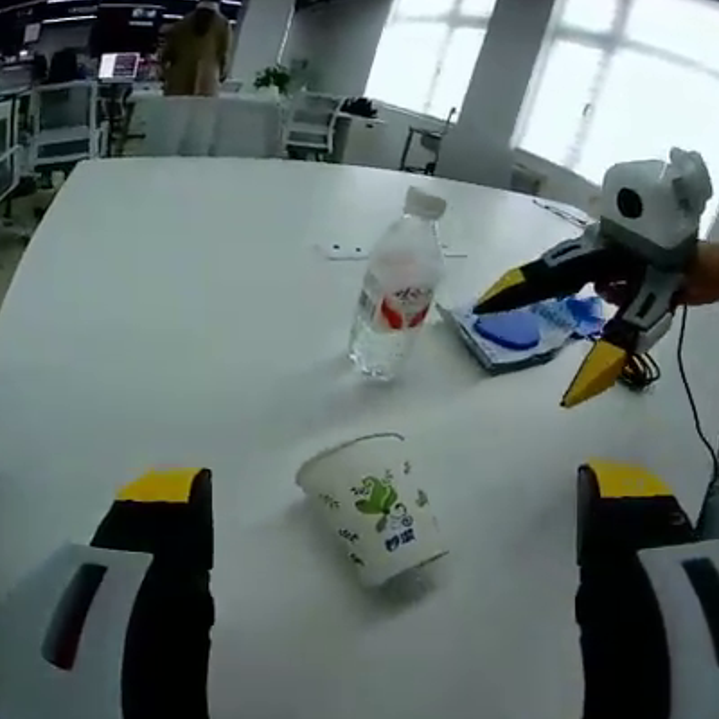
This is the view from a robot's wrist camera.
Is the width of the bottle above 100 mm?
A. Yes
B. No
B. No
Which is closer: the paper cup, the white table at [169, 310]?
A. the paper cup
B. the white table
A. the paper cup
